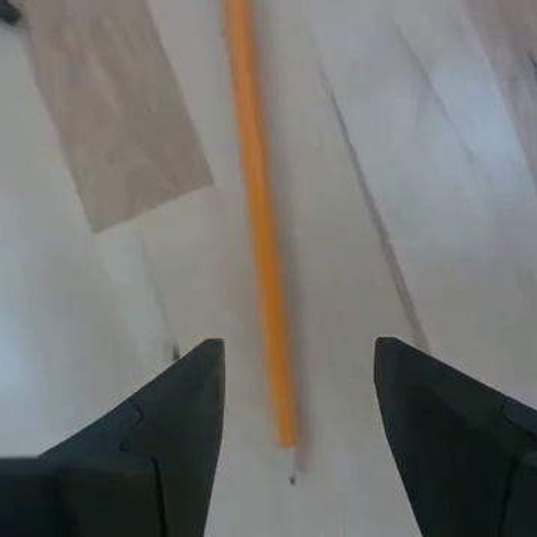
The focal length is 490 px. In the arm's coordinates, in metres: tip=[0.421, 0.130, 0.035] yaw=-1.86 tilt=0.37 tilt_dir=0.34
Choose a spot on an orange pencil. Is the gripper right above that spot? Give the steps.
Orange pencil: at (279, 390)
Spot straight below the gripper: (317, 322)
Offset right in the image ~ -0.011 m
Offset up in the image ~ -0.021 m
Image right, in the arm's axes = (cos(yaw), sin(yaw)) = (cos(-1.86), sin(-1.86)) = (-0.285, -0.958)
Image up, in the arm's axes = (-sin(yaw), cos(yaw)) = (0.958, -0.285)
Move = offset right * image right + offset up * image up = -0.011 * (-0.285, -0.958) + (-0.021) * (0.958, -0.285) = (-0.017, 0.017) m
New position = tip + move = (0.421, 0.130) + (-0.017, 0.017) = (0.404, 0.147) m
Length of the move = sqrt((-0.017)**2 + 0.017**2) = 0.024 m
Lined up (within 0.02 m)? 0.024 >= 0.02, so no
